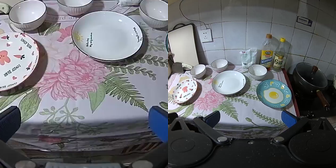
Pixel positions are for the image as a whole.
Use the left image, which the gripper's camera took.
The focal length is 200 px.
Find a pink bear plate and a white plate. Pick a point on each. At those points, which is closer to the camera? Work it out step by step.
Pink bear plate: pixel (5, 61), depth ≈ 53.1 cm
White plate: pixel (108, 35), depth ≈ 58.8 cm
Comparison: 53.1 < 58.8
Closer: pink bear plate
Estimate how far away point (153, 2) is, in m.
0.622
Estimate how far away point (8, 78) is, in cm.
49.7
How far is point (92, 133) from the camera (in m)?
0.489
